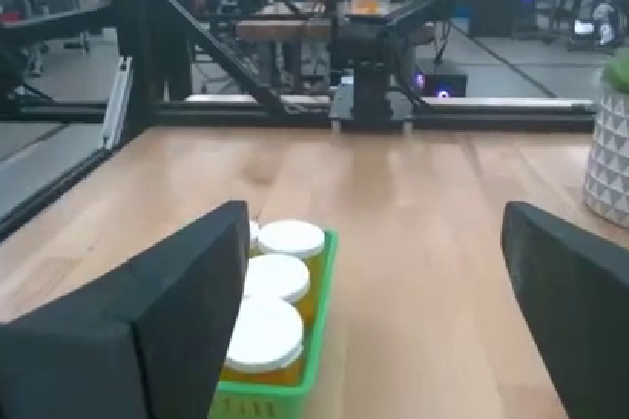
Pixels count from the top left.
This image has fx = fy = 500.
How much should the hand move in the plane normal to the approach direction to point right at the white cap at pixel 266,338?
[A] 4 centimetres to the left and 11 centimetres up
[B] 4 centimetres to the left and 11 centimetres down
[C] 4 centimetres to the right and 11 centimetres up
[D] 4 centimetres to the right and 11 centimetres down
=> B
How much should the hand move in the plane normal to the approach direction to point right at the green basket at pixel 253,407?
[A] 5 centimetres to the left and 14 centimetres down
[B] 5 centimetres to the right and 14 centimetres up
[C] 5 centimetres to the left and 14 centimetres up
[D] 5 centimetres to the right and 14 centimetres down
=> A
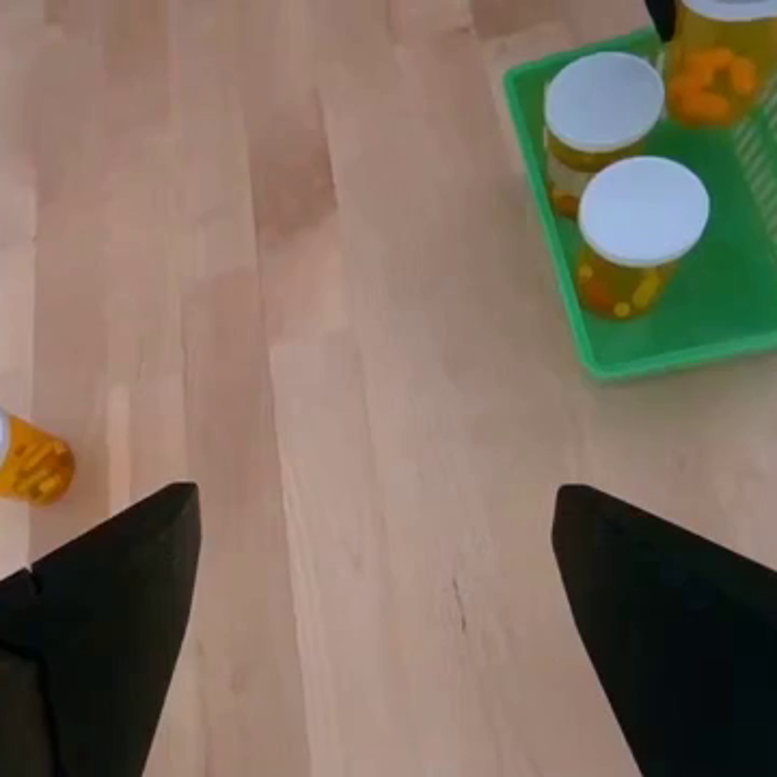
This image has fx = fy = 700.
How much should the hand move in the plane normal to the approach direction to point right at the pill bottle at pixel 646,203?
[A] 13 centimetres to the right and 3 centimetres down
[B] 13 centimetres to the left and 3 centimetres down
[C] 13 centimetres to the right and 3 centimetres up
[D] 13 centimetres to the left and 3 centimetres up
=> C
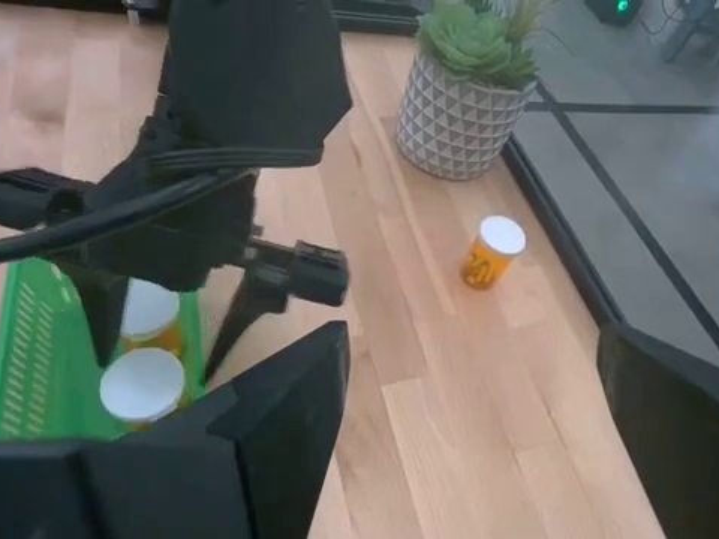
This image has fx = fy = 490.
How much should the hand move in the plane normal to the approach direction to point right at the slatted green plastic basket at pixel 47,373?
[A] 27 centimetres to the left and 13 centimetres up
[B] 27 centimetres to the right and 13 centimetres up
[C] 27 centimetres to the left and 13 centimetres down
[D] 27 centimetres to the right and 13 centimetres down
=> C
